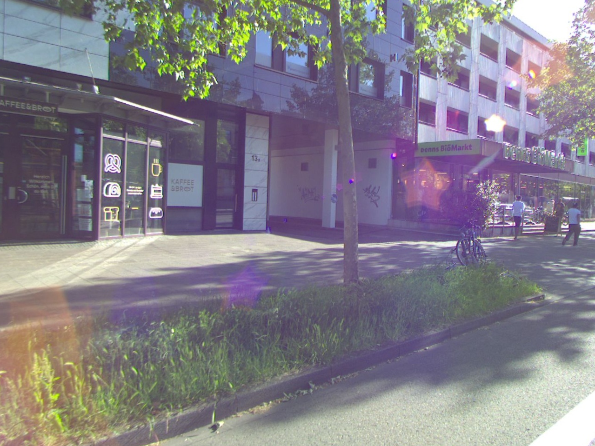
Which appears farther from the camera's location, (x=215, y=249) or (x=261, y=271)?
(x=215, y=249)

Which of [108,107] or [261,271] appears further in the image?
[108,107]

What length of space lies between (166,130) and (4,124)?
5.88m

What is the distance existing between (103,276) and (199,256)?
8.86 feet

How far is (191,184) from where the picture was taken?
51.4 ft

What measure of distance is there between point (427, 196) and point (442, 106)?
29.2 feet

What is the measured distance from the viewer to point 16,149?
1090cm

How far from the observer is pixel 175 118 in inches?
534

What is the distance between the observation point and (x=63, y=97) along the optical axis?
1071 centimetres

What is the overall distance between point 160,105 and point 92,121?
3.26 m

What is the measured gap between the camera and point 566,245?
1687 cm

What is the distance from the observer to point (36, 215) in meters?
12.9

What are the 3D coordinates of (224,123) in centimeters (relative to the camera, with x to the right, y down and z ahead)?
(-269, -357, 1704)

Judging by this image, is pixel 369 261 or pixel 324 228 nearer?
pixel 369 261

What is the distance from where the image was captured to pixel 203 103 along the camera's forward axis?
51.6 ft

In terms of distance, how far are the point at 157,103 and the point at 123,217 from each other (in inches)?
146

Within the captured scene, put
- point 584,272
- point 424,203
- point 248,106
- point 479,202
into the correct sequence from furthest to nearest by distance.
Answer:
1. point 424,203
2. point 479,202
3. point 248,106
4. point 584,272

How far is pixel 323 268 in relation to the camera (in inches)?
375

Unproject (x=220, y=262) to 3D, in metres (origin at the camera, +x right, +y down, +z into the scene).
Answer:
(-1.60, 0.78, 9.64)

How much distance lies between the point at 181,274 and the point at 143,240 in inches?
189

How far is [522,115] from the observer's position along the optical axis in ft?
116

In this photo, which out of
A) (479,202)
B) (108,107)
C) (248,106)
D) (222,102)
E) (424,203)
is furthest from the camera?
(424,203)

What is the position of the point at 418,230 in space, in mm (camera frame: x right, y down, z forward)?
(5416, 340, 20565)
